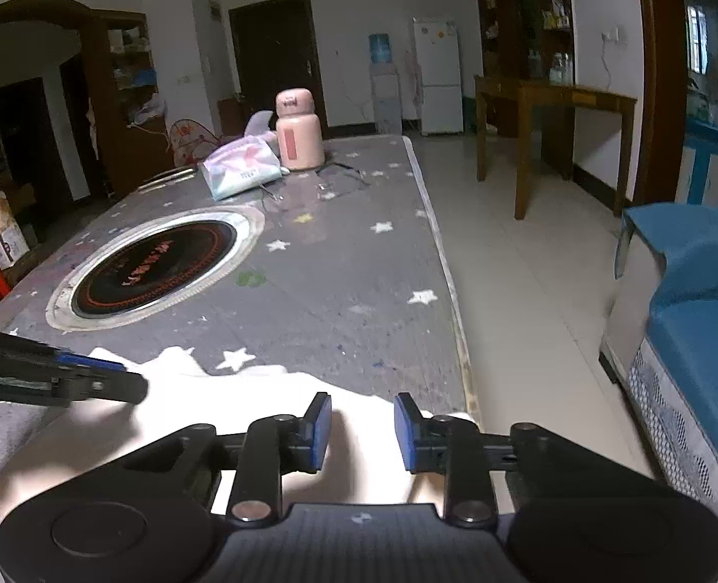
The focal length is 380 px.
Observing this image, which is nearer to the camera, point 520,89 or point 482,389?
point 482,389

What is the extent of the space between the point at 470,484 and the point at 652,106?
226.2 centimetres

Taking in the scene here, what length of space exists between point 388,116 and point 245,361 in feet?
14.908

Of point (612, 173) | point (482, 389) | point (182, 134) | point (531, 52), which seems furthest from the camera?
point (182, 134)

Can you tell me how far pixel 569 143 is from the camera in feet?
7.818

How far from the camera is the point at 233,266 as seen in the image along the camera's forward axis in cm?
36.8

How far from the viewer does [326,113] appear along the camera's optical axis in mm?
4341

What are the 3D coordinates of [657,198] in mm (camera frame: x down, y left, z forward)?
(-571, -1733, 1633)

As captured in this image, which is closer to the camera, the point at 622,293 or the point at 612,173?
the point at 622,293

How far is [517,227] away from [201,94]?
3500 mm

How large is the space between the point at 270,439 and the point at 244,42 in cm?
512.3

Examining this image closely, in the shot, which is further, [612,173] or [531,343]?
[612,173]

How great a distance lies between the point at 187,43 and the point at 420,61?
2576 mm

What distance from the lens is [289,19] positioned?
3.712m

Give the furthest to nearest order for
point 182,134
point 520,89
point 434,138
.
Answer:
point 434,138
point 182,134
point 520,89

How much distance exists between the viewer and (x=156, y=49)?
307.3cm

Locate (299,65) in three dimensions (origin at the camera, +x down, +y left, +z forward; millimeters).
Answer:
(-2824, 741, 4046)

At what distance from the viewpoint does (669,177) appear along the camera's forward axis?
1.550 meters

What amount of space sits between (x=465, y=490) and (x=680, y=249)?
0.900 metres

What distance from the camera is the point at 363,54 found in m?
3.938

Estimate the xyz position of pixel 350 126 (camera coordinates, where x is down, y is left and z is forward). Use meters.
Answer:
(-2.076, 0.109, 4.413)

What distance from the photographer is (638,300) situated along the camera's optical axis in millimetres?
757

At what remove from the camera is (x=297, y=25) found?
147.73 inches
